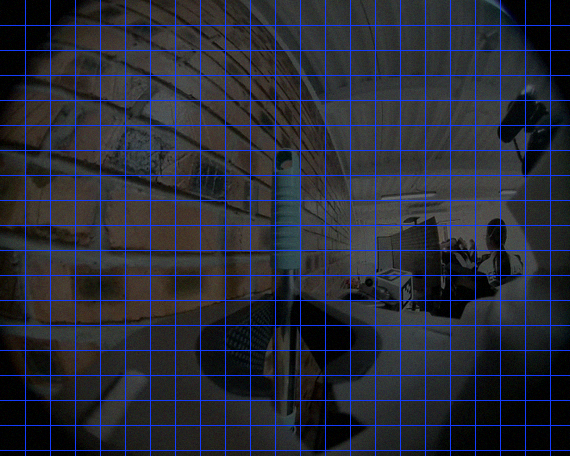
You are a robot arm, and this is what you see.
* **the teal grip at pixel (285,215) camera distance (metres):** 0.098
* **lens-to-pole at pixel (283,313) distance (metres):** 0.093
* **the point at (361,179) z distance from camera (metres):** 2.203
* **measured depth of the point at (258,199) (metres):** 0.209
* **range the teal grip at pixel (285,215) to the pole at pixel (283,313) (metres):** 0.075
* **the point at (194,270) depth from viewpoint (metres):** 0.117
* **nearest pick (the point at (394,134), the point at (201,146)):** point at (201,146)
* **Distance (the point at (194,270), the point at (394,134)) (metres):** 2.294
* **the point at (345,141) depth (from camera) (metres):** 1.588
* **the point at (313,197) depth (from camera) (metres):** 0.441
